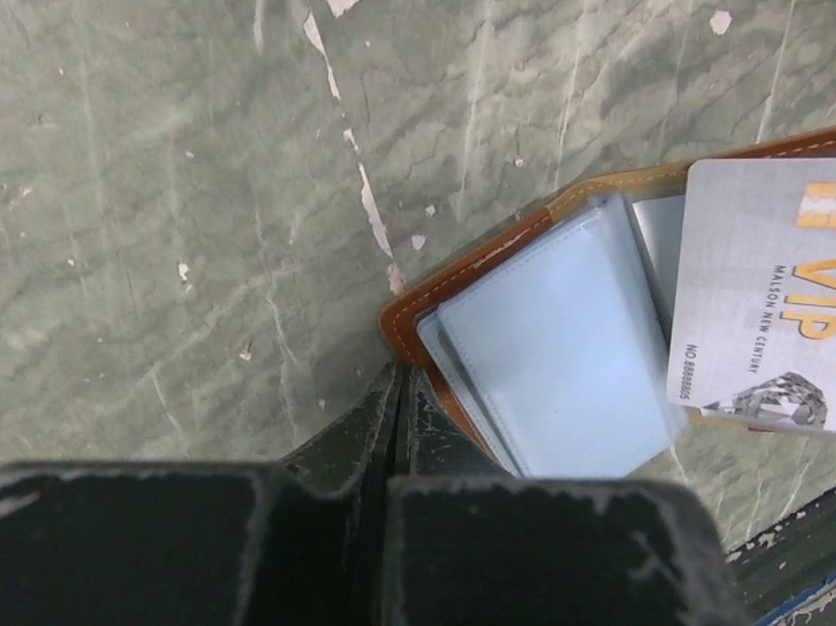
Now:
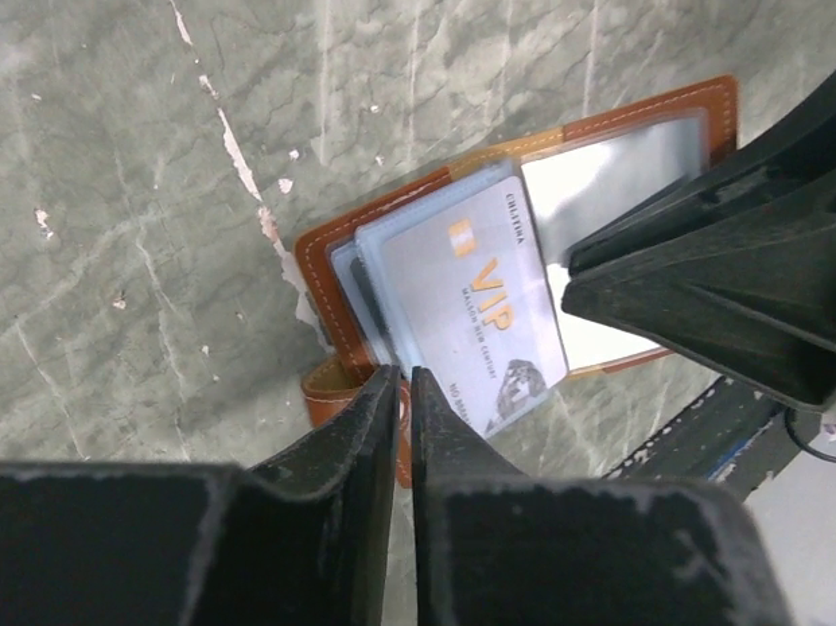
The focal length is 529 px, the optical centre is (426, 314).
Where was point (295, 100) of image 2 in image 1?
[437, 154]
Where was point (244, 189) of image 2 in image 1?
[376, 245]
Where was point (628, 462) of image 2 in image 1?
[750, 545]
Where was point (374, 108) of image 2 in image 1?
[519, 162]
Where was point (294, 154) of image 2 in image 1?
[430, 210]
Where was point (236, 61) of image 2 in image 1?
[382, 114]
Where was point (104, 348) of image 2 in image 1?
[227, 396]
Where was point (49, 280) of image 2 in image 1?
[184, 330]
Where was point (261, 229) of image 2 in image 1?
[389, 286]
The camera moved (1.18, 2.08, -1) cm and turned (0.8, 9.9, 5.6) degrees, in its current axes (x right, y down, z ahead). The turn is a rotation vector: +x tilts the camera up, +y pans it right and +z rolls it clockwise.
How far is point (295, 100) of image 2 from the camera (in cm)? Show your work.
Same point in image 1: (437, 154)
Lens distortion: small
With the camera's turn undone = (437, 154) rotated by (-0.8, -9.9, -5.6) degrees = (330, 164)
Parallax in y = 164 - 100 = 64 px
Pixels from centre = 164 - 314 = -150 px
Depth = (focal length · move down - pixels from centre · move ahead) / parallax = (529 · 2.08 - (-150) · (-1)) / 64 = (1100.32 - 150) / 64 = 950.32 / 64 = 14.8 cm
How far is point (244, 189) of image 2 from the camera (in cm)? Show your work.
Same point in image 1: (376, 245)
Lens distortion: small
With the camera's turn undone = (376, 245) rotated by (-0.8, -9.9, -5.6) degrees = (275, 260)
Parallax in y = 260 - 189 = 71 px
Pixels from centre = 260 - 314 = -54 px
Depth = (focal length · move down - pixels from centre · move ahead) / parallax = (529 · 2.08 - (-54) · (-1)) / 71 = (1100.32 - 54) / 71 = 1046.32 / 71 = 14.7 cm
